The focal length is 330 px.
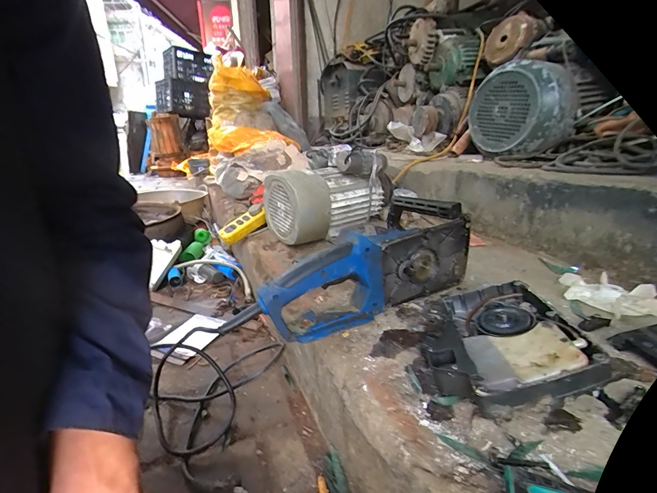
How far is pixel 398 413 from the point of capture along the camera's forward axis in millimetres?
362

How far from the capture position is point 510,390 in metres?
0.317

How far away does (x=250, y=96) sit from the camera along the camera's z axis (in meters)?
1.983

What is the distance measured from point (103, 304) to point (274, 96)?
2344 mm

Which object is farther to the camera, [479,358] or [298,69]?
[298,69]

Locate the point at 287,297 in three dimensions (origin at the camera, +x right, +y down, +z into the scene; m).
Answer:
(-0.054, 0.067, 0.446)

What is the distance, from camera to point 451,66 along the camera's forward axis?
1238 mm

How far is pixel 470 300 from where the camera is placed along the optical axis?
50.0 cm

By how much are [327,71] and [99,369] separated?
223.3 cm

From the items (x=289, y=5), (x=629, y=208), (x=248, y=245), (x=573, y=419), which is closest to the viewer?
(x=573, y=419)

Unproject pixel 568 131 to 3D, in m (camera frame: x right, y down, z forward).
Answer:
(0.585, -0.280, 0.817)

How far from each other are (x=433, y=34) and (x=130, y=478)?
1.593 meters

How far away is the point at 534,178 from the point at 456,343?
0.493 m

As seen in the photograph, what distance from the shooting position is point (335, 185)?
84.4 cm

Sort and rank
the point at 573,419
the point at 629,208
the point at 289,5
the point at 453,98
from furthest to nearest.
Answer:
the point at 289,5
the point at 453,98
the point at 629,208
the point at 573,419

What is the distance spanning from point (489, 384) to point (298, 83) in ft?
7.502

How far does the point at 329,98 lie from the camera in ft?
7.070

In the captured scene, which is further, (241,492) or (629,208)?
(629,208)

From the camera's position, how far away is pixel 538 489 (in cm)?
24.3

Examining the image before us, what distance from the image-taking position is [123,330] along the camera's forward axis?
11.07 inches

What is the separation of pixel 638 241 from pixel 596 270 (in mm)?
85

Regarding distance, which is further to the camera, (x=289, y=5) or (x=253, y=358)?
(x=289, y=5)

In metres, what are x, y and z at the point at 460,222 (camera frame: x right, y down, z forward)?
(0.230, -0.041, 0.585)
